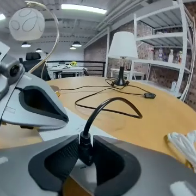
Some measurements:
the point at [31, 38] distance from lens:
0.193 metres
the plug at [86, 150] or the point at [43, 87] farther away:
the point at [43, 87]
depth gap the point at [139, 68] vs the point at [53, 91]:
1.821 metres
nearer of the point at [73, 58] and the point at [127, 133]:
the point at [127, 133]
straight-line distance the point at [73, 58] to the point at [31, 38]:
5.382 metres
